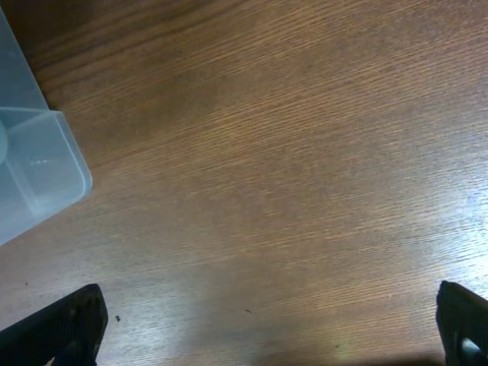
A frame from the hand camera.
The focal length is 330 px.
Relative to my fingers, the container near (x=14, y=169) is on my left.
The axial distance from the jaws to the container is 0.199 m.
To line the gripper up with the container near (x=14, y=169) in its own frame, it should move 0.225 m left and 0.041 m down.
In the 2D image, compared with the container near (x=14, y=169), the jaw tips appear lower.
